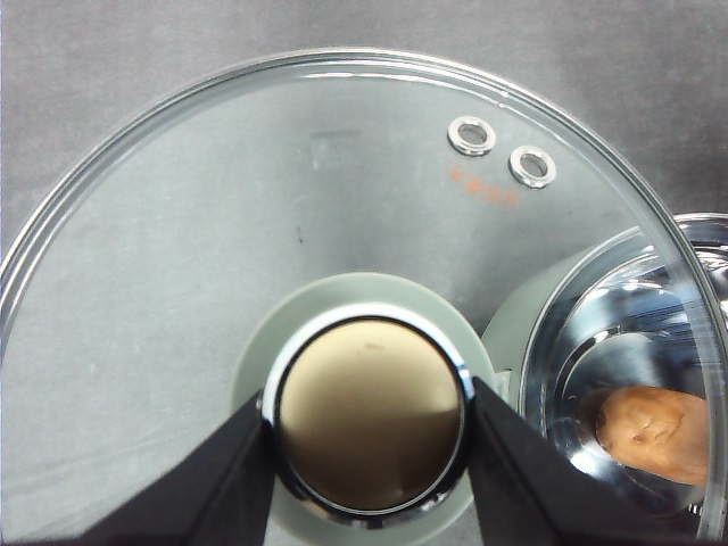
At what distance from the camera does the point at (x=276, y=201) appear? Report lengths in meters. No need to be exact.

The camera depth at the point at (x=276, y=201) is 0.44 m.

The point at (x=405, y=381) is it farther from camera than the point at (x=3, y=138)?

no

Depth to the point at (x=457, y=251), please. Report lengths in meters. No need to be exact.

Seen from the camera, the point at (x=457, y=251) lies at a depth of 0.43 m.

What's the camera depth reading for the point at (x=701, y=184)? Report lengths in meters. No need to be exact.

Judging by eye, the point at (x=701, y=184) is 0.46 m from the camera.

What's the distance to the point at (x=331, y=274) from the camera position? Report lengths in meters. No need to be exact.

The depth of the point at (x=331, y=274) is 0.43 m.

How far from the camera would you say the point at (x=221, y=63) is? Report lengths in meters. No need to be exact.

Seen from the camera, the point at (x=221, y=63) lies at a depth of 0.48 m.

